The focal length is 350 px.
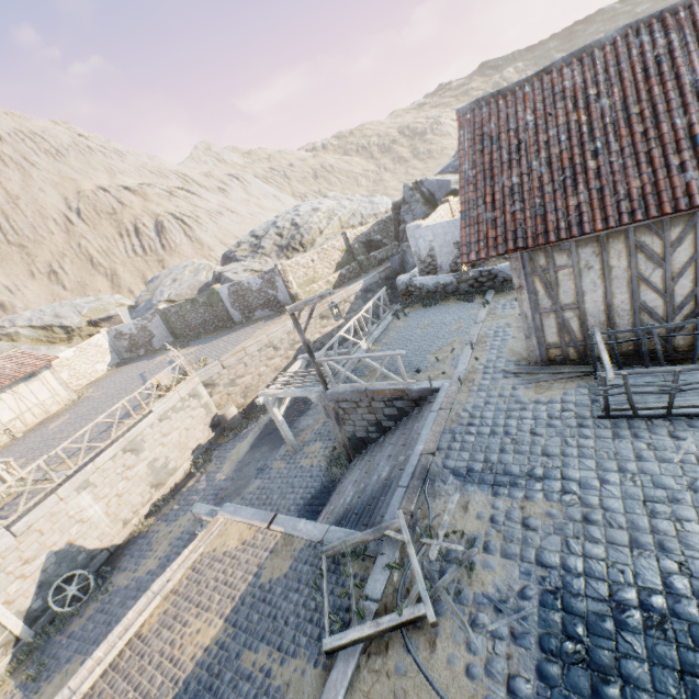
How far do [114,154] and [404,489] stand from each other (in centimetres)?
9876

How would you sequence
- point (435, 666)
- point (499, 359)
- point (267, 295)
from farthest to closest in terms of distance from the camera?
point (267, 295), point (499, 359), point (435, 666)

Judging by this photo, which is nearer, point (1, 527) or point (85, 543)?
point (1, 527)

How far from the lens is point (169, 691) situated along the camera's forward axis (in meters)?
5.00

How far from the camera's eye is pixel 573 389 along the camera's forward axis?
7.32m

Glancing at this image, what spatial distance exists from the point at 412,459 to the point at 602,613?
12.1ft

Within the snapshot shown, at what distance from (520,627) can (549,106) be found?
9428 mm

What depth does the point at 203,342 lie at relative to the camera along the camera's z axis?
83.8ft

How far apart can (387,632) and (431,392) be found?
5741 mm

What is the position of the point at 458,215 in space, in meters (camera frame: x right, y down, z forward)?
(6.23, -7.69, 20.10)

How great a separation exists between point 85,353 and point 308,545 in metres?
30.5

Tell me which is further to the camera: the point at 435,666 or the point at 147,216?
the point at 147,216

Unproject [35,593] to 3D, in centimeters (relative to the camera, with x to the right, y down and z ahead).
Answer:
(-1012, 785, 1135)

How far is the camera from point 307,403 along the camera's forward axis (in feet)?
60.5

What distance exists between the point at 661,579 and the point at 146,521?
16442mm

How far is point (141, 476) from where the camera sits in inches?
590

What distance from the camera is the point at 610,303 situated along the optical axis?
6.97 metres

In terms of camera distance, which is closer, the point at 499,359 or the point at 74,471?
the point at 499,359

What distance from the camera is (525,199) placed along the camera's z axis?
728cm

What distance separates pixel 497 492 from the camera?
584 centimetres

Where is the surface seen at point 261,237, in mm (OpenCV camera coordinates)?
(-8586, -10971, 34333)

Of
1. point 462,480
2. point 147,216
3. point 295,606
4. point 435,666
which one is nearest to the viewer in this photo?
point 435,666

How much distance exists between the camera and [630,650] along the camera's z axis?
11.9 ft
